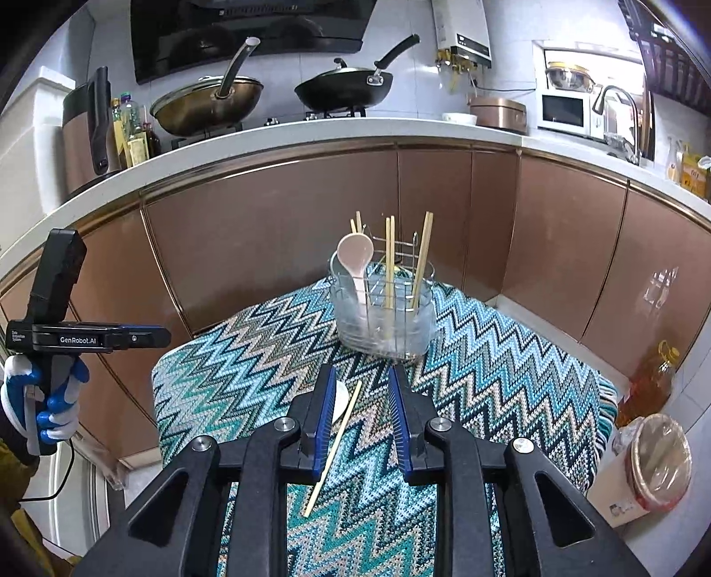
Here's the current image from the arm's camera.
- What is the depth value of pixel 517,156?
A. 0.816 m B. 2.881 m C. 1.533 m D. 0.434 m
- A
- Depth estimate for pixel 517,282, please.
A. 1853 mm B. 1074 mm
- B
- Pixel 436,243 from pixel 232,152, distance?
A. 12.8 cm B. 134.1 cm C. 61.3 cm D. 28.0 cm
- C
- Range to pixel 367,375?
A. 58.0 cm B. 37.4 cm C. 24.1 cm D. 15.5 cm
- B
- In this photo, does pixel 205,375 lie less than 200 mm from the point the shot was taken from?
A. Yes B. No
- B
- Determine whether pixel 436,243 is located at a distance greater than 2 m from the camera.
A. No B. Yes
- A
